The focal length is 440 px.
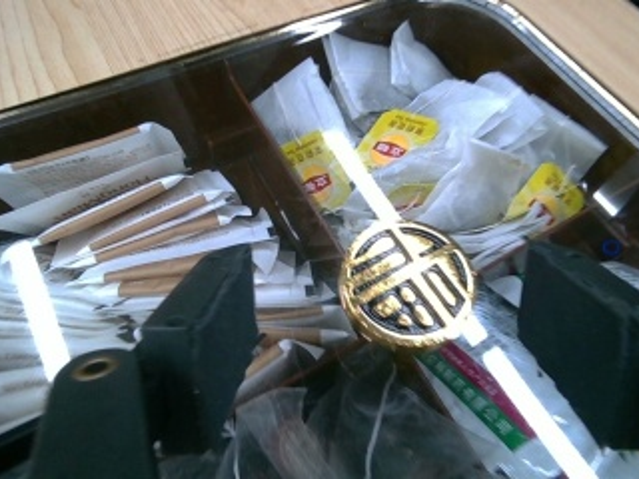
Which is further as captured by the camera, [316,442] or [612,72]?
[612,72]

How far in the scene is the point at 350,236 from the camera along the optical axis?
14.8 centimetres

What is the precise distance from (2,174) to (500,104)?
0.184m

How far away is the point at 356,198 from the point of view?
15.3cm

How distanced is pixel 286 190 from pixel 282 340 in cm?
6.4

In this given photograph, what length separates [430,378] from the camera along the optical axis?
0.144m

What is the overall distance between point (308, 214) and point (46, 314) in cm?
8.4

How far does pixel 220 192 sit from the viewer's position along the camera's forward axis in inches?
6.75

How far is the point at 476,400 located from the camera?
0.132 metres

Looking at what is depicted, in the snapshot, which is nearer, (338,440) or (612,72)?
(338,440)

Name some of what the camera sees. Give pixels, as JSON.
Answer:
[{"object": "round gold knob", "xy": [408, 286]}]

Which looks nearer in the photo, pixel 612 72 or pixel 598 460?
pixel 598 460

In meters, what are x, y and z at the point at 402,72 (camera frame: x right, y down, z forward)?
(0.037, -0.075, 0.192)

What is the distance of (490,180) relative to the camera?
0.163m

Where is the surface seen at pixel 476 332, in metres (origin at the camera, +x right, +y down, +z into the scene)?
(0.056, 0.033, 0.152)

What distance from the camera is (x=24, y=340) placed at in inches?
4.99

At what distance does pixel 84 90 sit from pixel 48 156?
27mm

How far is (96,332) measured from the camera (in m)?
0.128
